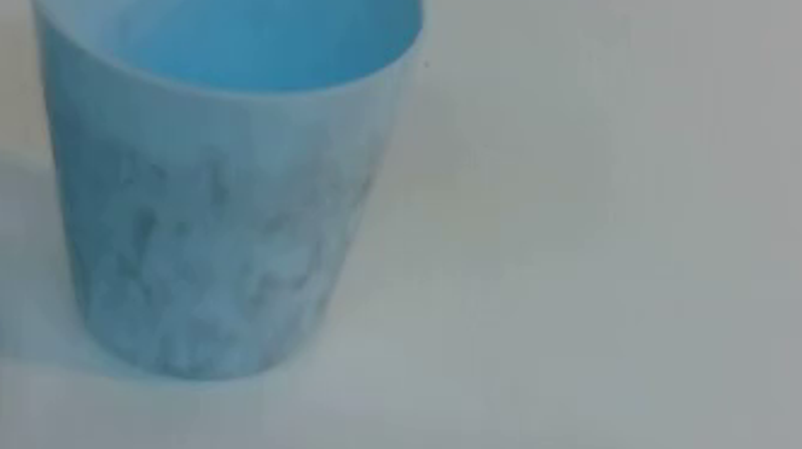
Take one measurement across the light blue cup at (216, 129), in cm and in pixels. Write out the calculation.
Physical size ≈ 6.7 cm
Opposite edges: (55, 150), (395, 107)
Size in the image = sqrt((395 - 55)^2 + (150 - 107)^2) = 343 px
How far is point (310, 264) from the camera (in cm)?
30.3
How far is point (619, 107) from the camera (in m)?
0.442
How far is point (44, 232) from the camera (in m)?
0.355
